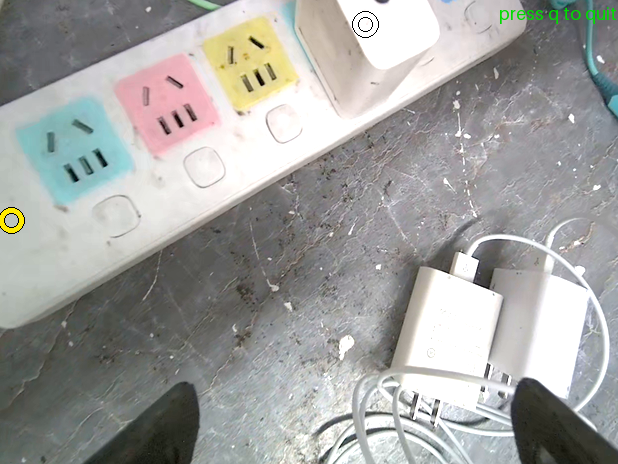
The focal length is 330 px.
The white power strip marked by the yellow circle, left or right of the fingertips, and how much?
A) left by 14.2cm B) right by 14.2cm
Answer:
A
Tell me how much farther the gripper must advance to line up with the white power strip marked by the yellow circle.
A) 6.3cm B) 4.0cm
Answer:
A
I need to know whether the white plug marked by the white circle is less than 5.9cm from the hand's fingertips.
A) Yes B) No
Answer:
B
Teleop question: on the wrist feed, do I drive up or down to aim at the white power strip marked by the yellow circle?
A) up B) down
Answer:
A
